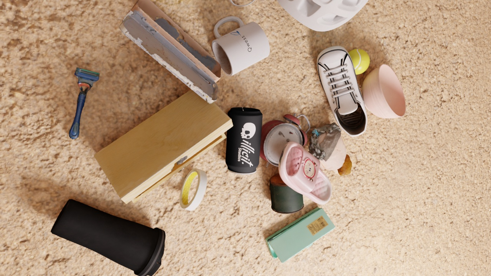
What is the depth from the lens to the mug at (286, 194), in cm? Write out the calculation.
Edge pixels: (278, 174), (278, 213)
Real size parallel to the image plane: about 10.1 cm
Size in the image = 213 - 174 = 39 px
Focal length: about 350 px
Depth = focal length * real size / size in the image = 350 * 10.1 / 39 = 90.6 cm
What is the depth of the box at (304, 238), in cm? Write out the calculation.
Edge pixels: (270, 253), (328, 217)
Real size parallel to the image plane: about 18.5 cm
Size in the image = sqrt((328 - 270)^2 + (253 - 217)^2) = 68 px
Depth = focal length * real size / size in the image = 350 * 18.5 / 68 = 95.2 cm
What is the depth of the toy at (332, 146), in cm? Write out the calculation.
Edge pixels: (326, 124), (343, 175)
Real size parallel to the image plane: about 14.4 cm
Size in the image = sqrt((343 - 326)^2 + (175 - 124)^2) = 54 px
Depth = focal length * real size / size in the image = 350 * 14.4 / 54 = 93.3 cm
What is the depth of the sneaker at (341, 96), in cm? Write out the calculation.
Edge pixels: (329, 47), (354, 136)
Real size parallel to the image plane: about 23.2 cm
Size in the image = sqrt((354 - 329)^2 + (136 - 47)^2) = 92 px
Depth = focal length * real size / size in the image = 350 * 23.2 / 92 = 88.3 cm
